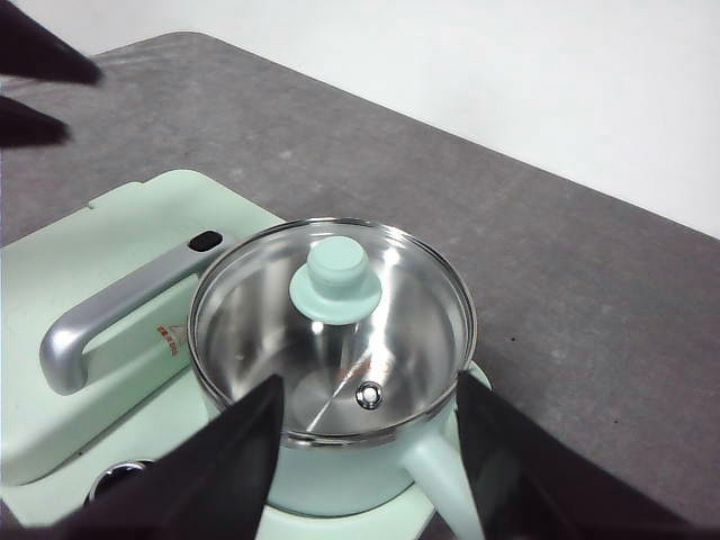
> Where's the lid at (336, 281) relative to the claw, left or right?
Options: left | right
left
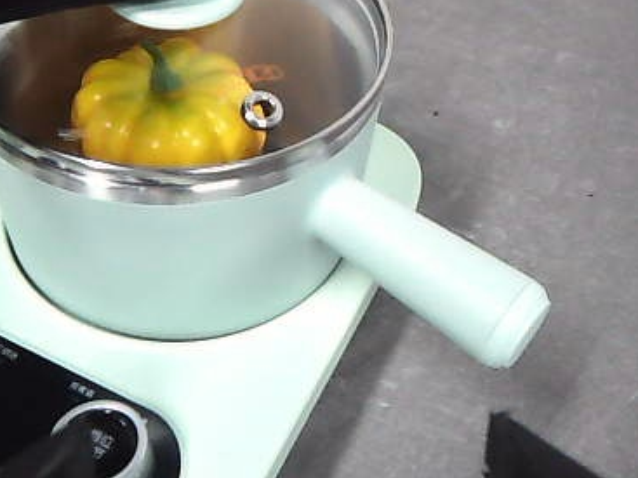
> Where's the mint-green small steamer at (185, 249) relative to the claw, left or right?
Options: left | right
left
